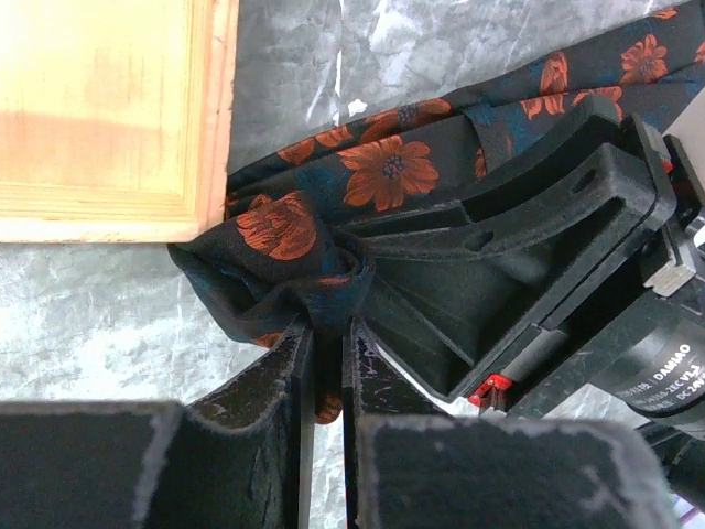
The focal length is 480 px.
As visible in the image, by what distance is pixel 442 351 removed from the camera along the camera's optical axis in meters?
0.18

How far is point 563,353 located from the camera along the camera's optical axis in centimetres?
14.6

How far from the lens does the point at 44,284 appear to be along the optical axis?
167 millimetres

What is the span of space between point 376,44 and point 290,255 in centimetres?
11.3

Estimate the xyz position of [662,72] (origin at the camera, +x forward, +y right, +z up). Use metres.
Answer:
(0.272, 0.179, 0.111)

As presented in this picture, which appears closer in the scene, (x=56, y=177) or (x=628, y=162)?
(x=628, y=162)

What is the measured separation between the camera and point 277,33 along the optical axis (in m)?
0.18

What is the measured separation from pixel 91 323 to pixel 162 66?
0.319 ft

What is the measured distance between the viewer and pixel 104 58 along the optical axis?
15.1cm

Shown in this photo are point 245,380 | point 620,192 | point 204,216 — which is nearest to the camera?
point 245,380

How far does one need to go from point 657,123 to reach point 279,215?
0.25 metres

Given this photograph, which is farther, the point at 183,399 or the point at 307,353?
the point at 183,399

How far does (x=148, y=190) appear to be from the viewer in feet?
0.55

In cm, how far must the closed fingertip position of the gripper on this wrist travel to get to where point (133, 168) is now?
8.8

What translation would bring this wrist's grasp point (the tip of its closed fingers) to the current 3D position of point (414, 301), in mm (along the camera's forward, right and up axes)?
(21, 28, 5)

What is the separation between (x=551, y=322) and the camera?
5.48 inches

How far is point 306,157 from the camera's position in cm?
18.9

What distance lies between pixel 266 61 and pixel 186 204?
6.6cm

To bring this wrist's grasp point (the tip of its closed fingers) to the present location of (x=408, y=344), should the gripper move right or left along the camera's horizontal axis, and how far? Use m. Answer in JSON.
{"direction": "right", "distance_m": 0.027}

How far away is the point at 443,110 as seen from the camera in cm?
20.7

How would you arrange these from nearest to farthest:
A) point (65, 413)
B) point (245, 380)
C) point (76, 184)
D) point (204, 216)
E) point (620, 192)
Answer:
1. point (65, 413)
2. point (245, 380)
3. point (620, 192)
4. point (204, 216)
5. point (76, 184)

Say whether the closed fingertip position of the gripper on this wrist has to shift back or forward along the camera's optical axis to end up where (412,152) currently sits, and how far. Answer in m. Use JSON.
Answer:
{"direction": "forward", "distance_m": 0.053}

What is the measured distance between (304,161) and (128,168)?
0.06 metres

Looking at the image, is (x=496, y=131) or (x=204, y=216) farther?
(x=496, y=131)

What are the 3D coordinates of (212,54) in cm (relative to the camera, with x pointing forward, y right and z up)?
(12.4, -3.7, 5.5)

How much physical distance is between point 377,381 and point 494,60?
0.19 meters

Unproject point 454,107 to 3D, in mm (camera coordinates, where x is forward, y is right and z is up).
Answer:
(210, 45, 69)
